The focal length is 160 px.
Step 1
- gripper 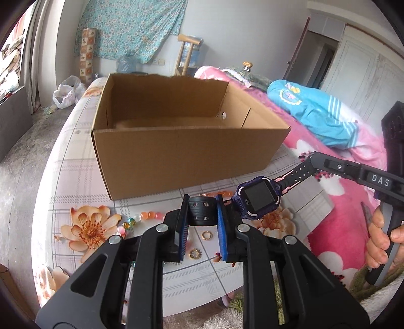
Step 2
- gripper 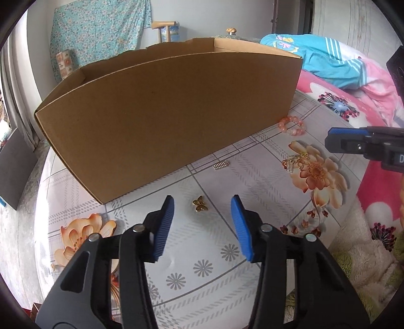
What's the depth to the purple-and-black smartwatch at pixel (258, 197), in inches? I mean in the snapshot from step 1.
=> 5.9 inches.
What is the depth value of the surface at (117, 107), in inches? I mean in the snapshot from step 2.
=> 3.3 inches.
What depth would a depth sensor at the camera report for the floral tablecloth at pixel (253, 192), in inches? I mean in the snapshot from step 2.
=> 5.7 inches.
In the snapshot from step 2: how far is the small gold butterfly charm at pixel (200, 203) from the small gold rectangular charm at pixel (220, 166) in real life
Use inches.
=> 2.0 inches.
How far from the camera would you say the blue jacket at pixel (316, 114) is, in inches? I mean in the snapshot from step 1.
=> 22.9 inches.
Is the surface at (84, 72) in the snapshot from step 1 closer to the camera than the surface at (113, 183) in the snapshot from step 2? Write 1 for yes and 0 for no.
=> 0
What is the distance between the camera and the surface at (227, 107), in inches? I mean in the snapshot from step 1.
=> 15.7 inches.
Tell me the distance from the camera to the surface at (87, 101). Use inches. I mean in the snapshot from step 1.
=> 13.3 inches.
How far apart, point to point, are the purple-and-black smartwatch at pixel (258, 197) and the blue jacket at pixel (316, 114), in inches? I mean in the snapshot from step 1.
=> 27.7 inches.
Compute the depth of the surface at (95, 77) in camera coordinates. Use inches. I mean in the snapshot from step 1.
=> 54.4 inches.
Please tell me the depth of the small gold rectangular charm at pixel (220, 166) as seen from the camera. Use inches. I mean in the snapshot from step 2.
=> 6.6 inches.
